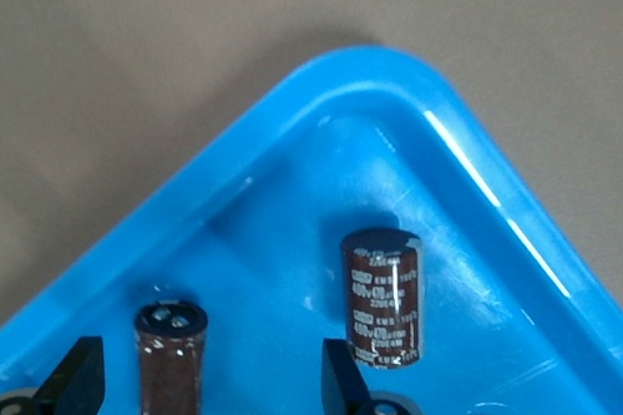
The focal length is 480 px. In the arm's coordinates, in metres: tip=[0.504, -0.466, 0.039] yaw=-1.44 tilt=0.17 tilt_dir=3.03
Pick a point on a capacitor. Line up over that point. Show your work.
Capacitor: pixel (171, 379)
Going straight down, the gripper lands at: (221, 313)
Error right in the image ≈ -0.018 m
Error up in the image ≈ -0.014 m
Image right, in the arm's axes = (cos(yaw), sin(yaw)) = (cos(-1.44), sin(-1.44)) = (0.130, -0.991)
Image up, in the arm's axes = (-sin(yaw), cos(yaw)) = (0.991, 0.130)
Move = error right · image right + error up · image up = -0.018 · (0.130, -0.991) + (-0.014) · (0.991, 0.130) = (-0.016, 0.016) m
Goal = tip + move = (0.504, -0.466) + (-0.016, 0.016) = (0.488, -0.450) m
Distance to move = √((-0.016)² + 0.016²) = 0.023 m
Lined up before moving (within 0.02 m)? 0.023 ≥ 0.02, so no
